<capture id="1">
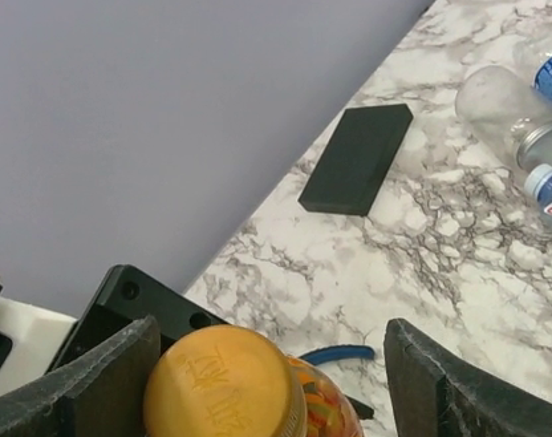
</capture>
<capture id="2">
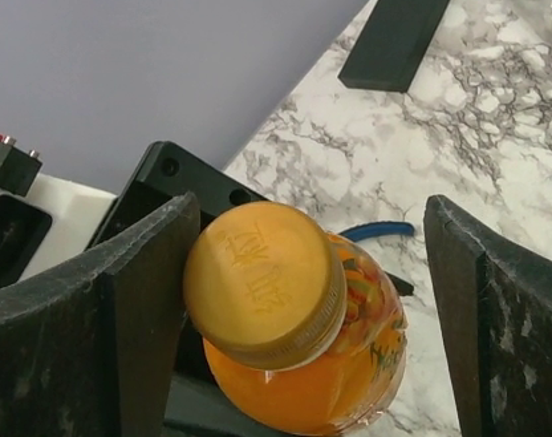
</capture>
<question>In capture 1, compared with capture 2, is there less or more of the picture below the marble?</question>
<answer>less</answer>
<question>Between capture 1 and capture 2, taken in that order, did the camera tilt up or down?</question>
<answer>down</answer>
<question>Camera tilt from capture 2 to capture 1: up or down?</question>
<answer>up</answer>
